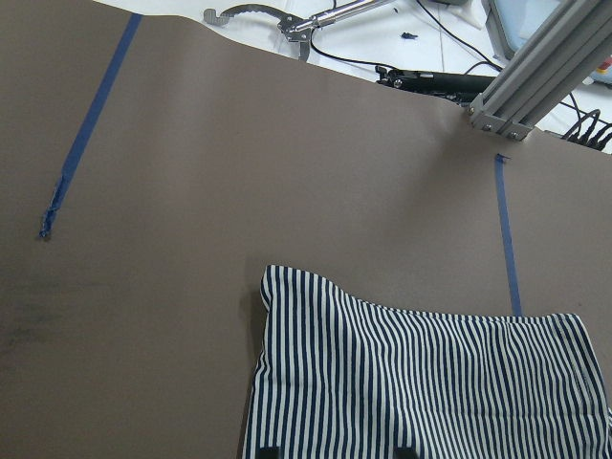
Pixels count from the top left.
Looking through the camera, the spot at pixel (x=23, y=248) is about 0.31 metres away.
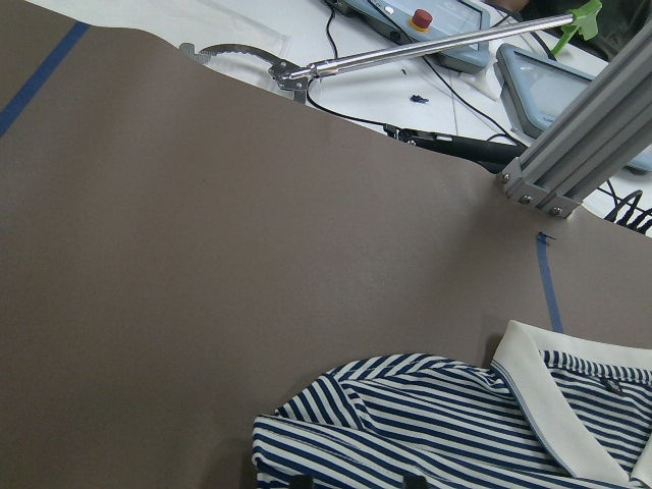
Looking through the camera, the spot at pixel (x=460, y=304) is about 0.34 metres away.
